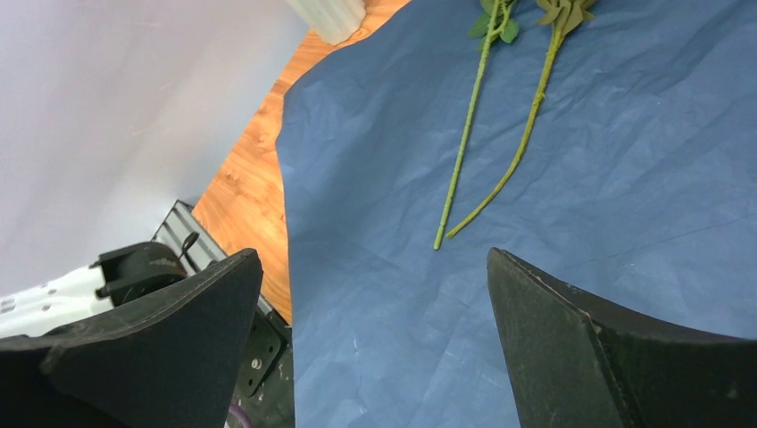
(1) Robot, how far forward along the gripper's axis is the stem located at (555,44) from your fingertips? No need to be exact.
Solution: 26 cm
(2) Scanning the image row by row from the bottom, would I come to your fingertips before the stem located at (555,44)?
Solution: yes
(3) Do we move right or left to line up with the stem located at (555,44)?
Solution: right
